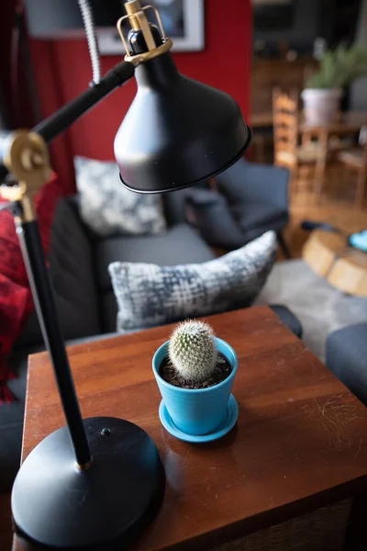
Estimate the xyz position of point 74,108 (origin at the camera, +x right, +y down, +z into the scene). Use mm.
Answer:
(-129, -198, 456)

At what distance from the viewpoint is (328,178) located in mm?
4379

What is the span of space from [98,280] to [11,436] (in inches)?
37.1

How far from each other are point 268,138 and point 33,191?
4994 mm

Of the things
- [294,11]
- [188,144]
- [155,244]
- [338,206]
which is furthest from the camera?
[294,11]

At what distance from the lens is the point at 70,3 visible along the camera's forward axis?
68.1 inches

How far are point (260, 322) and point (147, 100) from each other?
2.42 feet

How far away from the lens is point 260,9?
5.85m

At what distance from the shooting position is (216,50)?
9.34 feet

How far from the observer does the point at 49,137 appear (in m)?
0.42

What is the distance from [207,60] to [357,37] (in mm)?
4515

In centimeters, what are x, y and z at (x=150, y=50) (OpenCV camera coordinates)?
(-4, -29, 50)

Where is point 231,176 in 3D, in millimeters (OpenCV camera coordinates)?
(354, -725, 2818)

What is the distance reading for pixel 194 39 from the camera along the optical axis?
2.74 m

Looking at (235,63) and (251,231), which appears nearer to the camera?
(251,231)

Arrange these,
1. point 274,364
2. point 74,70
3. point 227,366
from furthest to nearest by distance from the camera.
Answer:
point 74,70 → point 274,364 → point 227,366

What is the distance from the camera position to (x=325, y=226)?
2.43 metres

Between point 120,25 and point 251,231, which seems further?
point 251,231

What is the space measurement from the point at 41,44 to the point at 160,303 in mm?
2391

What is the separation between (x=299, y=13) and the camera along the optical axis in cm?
601

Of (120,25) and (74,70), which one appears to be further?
(74,70)

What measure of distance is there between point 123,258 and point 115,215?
33 centimetres

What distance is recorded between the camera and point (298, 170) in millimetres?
4156
